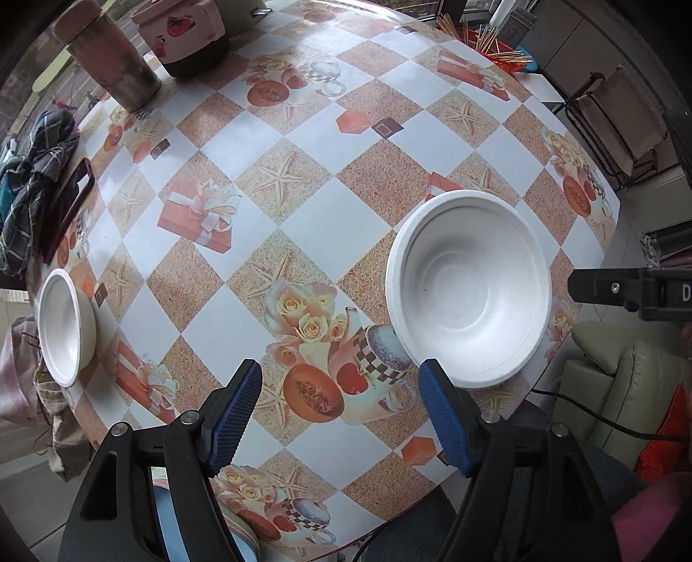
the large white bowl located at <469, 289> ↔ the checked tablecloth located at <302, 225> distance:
14cm
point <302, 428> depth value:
19cm
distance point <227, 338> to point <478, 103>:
34cm
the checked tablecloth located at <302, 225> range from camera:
20cm
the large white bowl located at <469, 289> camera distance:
19cm
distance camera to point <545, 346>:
19cm
